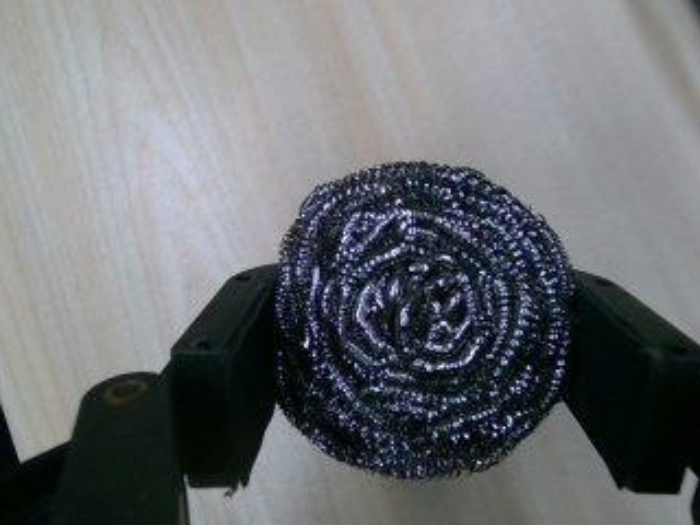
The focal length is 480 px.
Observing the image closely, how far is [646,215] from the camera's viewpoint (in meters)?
0.132

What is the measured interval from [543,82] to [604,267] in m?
0.057

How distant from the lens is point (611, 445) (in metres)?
0.072

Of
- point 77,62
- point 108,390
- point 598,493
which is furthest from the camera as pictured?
point 77,62

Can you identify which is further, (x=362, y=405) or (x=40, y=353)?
(x=40, y=353)

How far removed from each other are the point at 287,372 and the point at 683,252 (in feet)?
0.396

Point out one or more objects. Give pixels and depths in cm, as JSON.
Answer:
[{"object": "steel scourer", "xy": [423, 333], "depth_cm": 6.8}]

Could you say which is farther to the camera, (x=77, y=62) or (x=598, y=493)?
(x=77, y=62)

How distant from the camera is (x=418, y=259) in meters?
0.069

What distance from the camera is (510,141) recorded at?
137mm

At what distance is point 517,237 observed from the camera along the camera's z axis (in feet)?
0.231

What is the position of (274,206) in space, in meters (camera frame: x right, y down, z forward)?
(-0.022, -0.017, 0.143)

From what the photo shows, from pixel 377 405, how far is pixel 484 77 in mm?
109

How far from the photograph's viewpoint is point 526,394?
7.0 centimetres

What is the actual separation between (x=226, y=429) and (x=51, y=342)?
10.9 centimetres

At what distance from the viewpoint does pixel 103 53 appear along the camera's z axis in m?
0.151

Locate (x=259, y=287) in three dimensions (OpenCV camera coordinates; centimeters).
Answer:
(-1.6, 0.5, 8.6)

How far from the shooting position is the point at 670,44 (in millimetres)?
134
